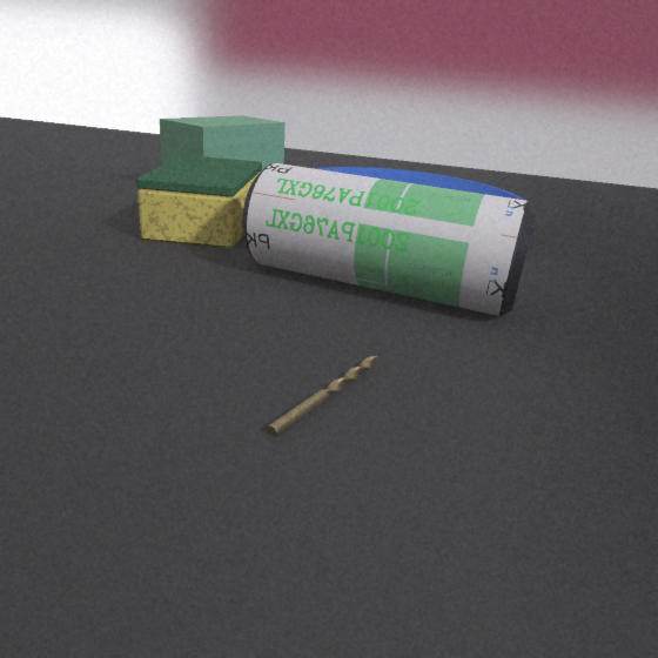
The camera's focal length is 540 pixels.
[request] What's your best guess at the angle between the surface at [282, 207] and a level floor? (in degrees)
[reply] about 64°
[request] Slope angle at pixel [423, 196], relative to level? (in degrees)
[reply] about 23°
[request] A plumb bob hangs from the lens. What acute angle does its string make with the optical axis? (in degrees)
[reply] about 64°
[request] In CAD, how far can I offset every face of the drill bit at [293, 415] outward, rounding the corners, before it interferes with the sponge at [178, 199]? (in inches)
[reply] about 5.6 inches
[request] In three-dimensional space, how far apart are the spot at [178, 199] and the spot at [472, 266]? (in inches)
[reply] about 6.7 inches
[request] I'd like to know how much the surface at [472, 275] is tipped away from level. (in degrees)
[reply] about 85°
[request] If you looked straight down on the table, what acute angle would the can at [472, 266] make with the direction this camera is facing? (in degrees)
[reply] about 70°
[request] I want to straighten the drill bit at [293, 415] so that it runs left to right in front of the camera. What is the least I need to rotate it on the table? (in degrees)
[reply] about 54°
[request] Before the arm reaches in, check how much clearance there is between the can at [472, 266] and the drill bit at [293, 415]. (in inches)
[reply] about 2.2 inches
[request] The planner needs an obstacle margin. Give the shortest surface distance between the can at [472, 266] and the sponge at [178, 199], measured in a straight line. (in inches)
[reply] about 0.9 inches
